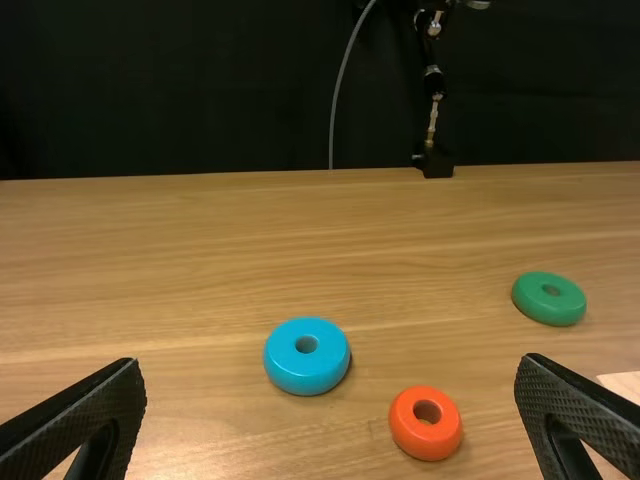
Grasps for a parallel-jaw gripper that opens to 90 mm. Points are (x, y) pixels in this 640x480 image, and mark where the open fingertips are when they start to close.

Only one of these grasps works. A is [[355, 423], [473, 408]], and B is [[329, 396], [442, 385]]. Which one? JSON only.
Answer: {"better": "A", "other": "slips"}

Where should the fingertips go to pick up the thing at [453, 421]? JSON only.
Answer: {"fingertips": [[371, 410], [477, 452]]}

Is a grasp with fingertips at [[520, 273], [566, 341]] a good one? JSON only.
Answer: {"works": true}

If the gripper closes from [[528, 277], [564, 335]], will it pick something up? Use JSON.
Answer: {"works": true}

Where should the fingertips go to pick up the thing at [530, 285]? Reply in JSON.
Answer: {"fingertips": [[500, 286], [596, 323]]}

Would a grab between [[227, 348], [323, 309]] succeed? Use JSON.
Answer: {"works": false, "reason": "slips"}

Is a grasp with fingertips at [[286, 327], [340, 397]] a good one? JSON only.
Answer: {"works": true}

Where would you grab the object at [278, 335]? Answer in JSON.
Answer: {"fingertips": [[250, 361], [363, 361]]}

